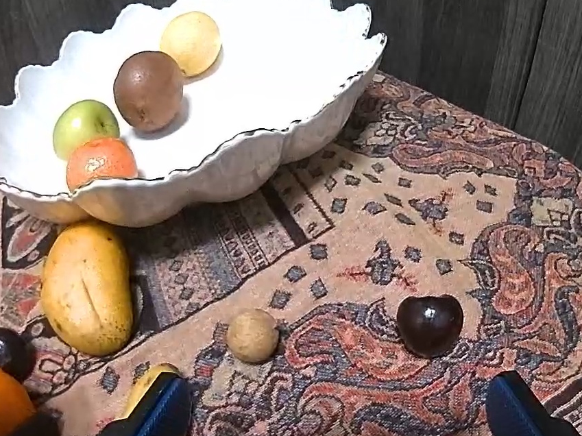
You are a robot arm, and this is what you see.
(1) Which direction should a lid resting on the green apple be shifted in the image to cover the small dark fruit at column 428, row 323 instead, right or left?
Solution: right
(2) After mirroring the image top-to-bottom, which would appear higher, the small dark fruit at column 428, row 323 or the green apple?
Solution: the small dark fruit
(3) Which sideways nudge to the green apple is the risky one with the small dark fruit at column 428, row 323 nearby, right or left from the camera's view?
Solution: right
